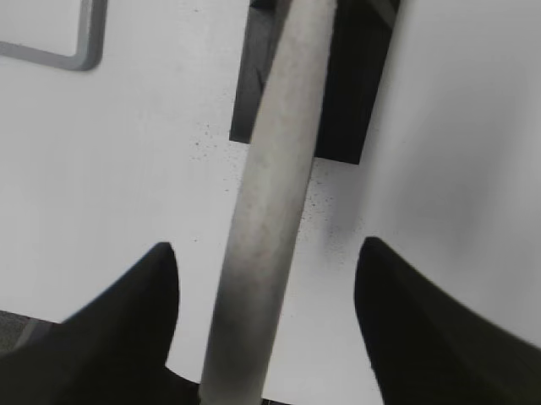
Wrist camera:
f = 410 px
lens-to-point at (504, 91) distance: 8.9 inches
distance from camera to the point at (166, 229): 10.8 inches
the point at (212, 115) distance from viewpoint: 9.8 inches
range to the point at (286, 256): 4.4 inches
camera depth of the point at (102, 193): 10.8 inches
